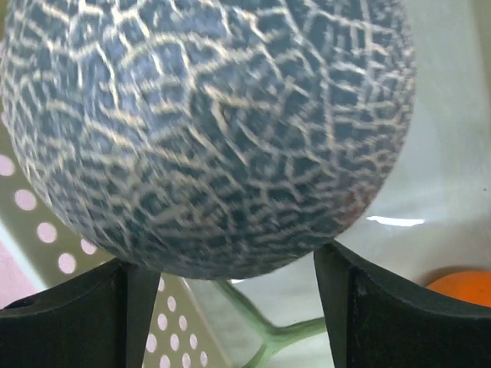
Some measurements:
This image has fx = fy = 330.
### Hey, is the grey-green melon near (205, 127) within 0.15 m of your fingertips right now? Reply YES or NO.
YES

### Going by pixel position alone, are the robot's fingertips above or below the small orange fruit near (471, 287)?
above

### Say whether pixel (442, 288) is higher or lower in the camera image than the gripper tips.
lower

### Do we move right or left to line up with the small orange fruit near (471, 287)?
right

